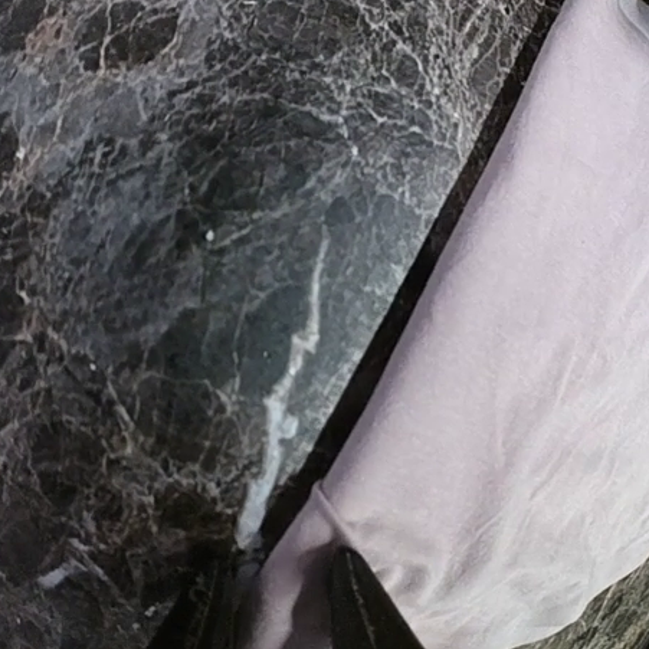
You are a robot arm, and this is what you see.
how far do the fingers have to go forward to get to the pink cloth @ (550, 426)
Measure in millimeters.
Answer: 24 mm
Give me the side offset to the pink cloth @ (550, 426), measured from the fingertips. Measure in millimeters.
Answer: right by 66 mm
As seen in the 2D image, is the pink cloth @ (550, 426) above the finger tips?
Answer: yes
